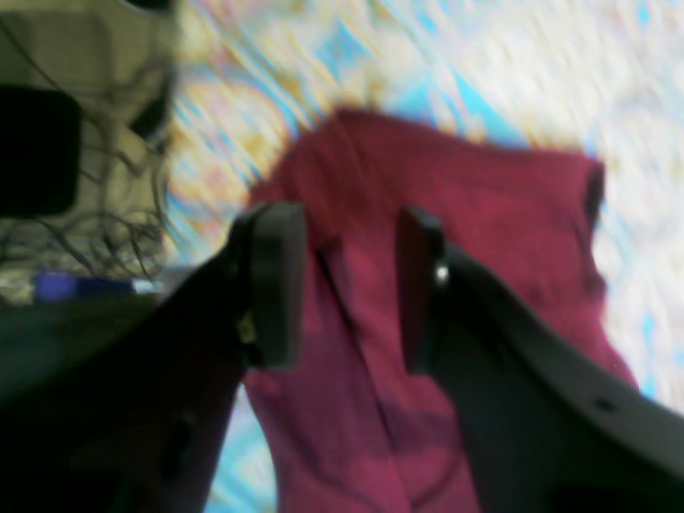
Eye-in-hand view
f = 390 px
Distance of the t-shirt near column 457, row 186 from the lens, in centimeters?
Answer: It's roughly 21.8 cm from the lens.
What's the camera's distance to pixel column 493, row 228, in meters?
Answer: 0.210 m from the camera.
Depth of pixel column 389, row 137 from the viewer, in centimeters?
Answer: That's 22.2 cm.
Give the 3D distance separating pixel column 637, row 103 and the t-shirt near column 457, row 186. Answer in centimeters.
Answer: The distance is about 12.9 cm.
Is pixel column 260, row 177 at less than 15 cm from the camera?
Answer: no
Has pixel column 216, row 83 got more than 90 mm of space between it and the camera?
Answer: yes
